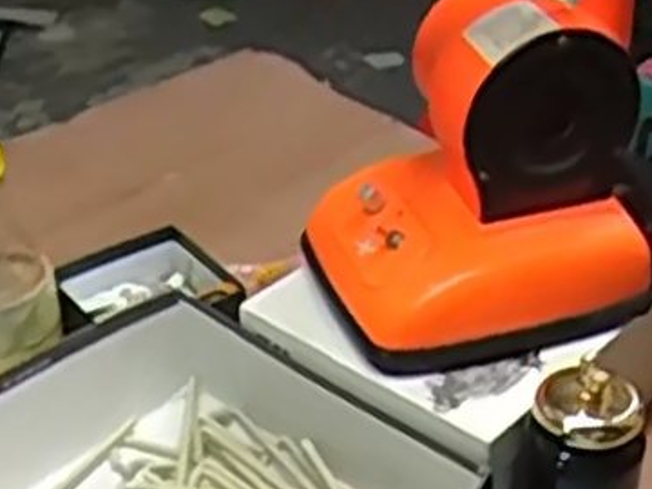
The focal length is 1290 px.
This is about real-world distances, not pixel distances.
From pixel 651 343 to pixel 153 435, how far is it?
1.214 feet

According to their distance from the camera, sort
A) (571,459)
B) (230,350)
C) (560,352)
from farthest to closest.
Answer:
(230,350) > (560,352) > (571,459)

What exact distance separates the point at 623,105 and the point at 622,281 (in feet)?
0.423

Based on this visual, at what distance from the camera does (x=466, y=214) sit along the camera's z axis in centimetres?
85.8

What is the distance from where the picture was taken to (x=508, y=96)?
0.818m

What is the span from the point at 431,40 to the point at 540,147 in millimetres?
104

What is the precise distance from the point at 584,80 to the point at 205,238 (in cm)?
63.1

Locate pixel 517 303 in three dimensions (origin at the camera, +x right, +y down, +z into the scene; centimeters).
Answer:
(12.8, 3.9, 85.9)

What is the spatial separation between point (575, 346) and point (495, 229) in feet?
0.314

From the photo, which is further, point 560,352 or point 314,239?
point 314,239

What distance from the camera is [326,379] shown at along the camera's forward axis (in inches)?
34.16

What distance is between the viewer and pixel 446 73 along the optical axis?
858 mm

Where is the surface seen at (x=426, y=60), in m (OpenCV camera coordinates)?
(0.069, -0.124, 0.882)

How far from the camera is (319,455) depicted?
918 mm

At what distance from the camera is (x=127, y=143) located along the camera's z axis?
1352mm

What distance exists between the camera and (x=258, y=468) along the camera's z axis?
0.904m

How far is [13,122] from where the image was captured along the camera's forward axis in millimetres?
2712

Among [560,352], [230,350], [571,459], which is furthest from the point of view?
[230,350]

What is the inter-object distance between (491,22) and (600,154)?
0.117m

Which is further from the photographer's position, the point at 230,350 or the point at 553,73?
the point at 230,350

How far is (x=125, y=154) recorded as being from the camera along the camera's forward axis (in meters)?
1.350

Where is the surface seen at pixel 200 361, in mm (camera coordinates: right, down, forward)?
(-94, 88, 975)
